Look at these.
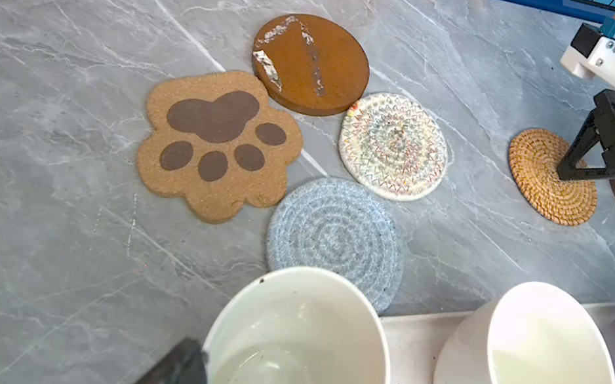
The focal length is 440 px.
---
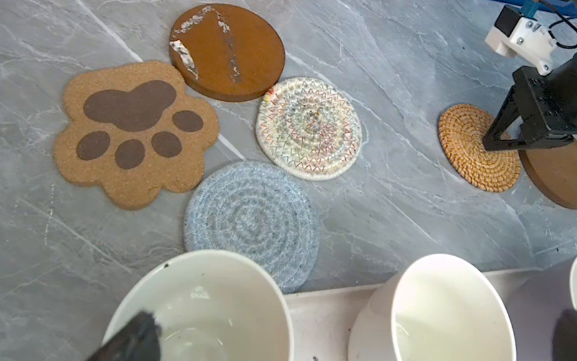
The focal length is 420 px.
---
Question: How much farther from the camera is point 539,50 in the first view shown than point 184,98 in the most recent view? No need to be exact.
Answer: 0.13m

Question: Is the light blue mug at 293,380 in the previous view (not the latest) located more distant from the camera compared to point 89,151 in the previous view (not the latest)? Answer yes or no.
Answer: No

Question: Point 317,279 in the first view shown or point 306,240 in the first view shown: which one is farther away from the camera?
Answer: Point 306,240 in the first view shown

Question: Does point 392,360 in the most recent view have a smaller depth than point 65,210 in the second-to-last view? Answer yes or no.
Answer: Yes

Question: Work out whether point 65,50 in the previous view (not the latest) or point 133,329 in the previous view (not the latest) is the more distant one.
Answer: Point 65,50 in the previous view (not the latest)

